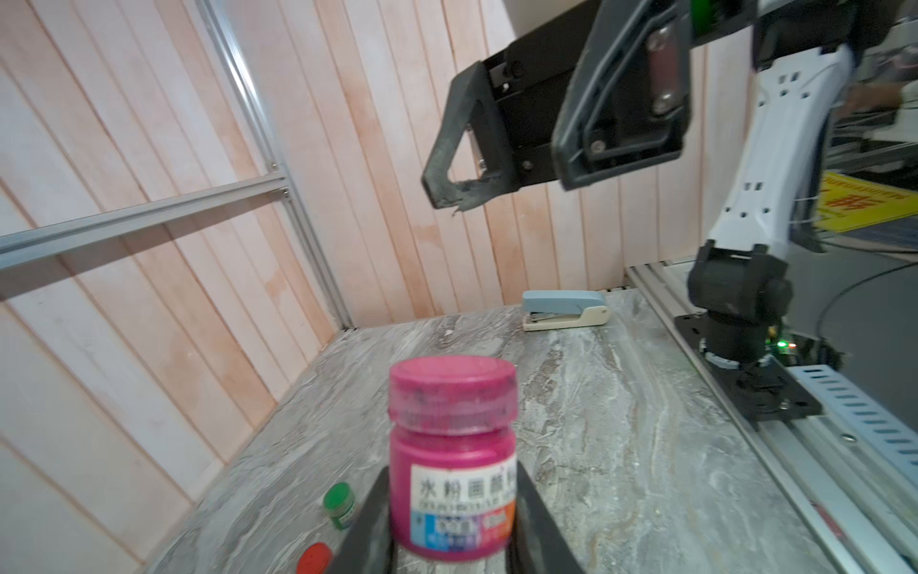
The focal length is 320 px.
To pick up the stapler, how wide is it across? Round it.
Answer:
6 cm.
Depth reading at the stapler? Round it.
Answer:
56 cm.
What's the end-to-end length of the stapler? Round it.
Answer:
14 cm.
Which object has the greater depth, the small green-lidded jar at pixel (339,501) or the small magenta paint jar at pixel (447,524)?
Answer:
The small green-lidded jar.
